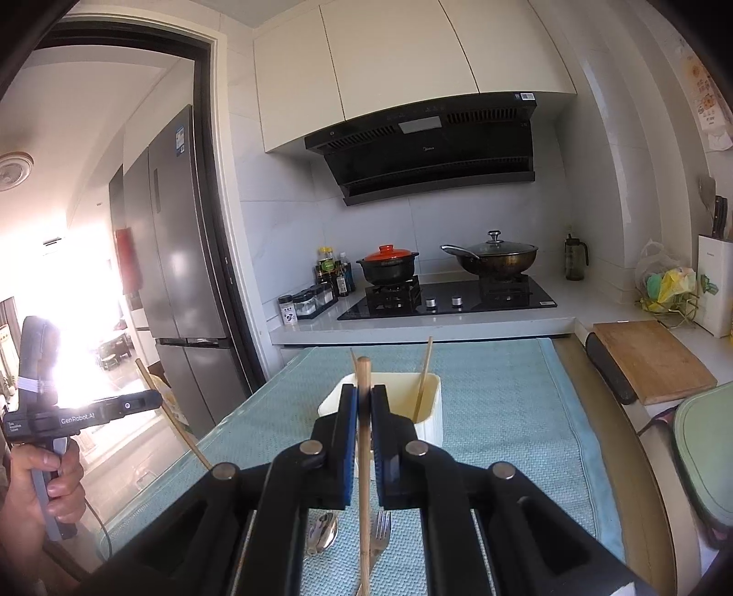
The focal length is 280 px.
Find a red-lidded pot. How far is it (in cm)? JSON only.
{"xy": [390, 266], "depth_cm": 102.8}
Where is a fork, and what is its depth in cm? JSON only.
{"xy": [380, 534], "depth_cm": 28.1}
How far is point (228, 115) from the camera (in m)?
0.772
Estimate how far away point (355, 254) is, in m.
1.412
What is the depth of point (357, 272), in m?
1.433
